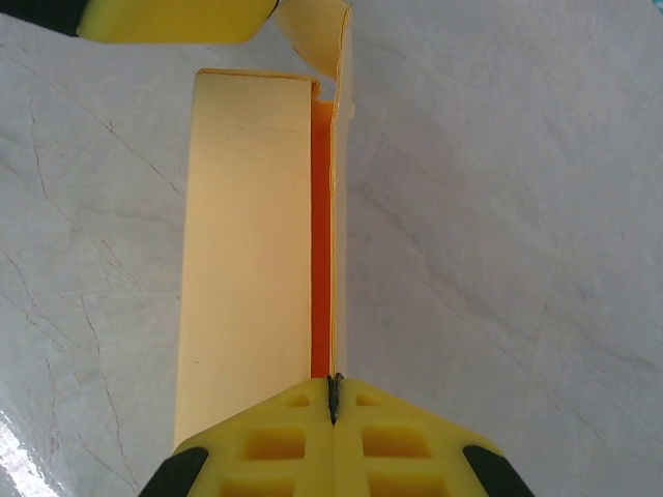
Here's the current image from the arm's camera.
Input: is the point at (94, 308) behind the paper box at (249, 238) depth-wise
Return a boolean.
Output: True
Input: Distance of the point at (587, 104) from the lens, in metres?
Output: ~0.322 metres.
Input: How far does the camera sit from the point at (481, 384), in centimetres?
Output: ~25.3 centimetres.
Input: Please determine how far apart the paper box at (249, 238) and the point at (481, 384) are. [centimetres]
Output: ~19.8 centimetres.
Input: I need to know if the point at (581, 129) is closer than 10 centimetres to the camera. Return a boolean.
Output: False
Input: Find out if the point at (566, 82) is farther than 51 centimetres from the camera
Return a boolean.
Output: False
